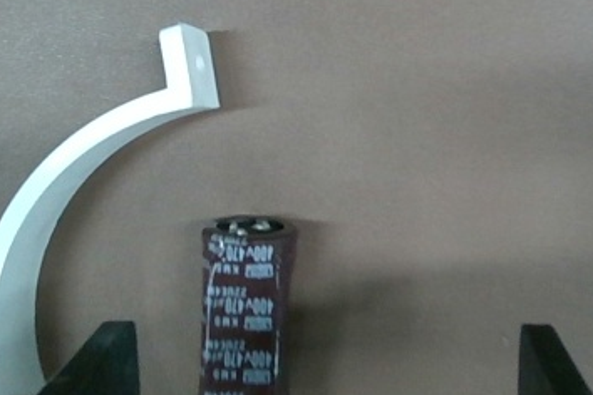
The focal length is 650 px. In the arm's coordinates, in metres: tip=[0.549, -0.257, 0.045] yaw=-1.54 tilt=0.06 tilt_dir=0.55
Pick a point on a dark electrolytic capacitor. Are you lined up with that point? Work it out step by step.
Dark electrolytic capacitor: pixel (250, 250)
Spot straight below the gripper: (343, 294)
Error right in the image ≈ -0.024 m
Error up in the image ≈ 0.023 m
Image right, in the arm's axes = (cos(yaw), sin(yaw)) = (cos(-1.54), sin(-1.54)) = (0.031, -1.000)
Image up, in the arm's axes = (-sin(yaw), cos(yaw)) = (1.000, 0.031)
Move = error right × image right + error up × image up = -0.024 × (0.031, -1.000) + 0.023 × (1.000, 0.031) = (0.022, 0.025) m
Goal = tip + move = (0.549, -0.257) + (0.022, 0.025) = (0.571, -0.232) m
Length of the move = √(0.022² + 0.025²) = 0.033 m
Lined up (within 0.02 m)? 0.033 ≥ 0.02, so no
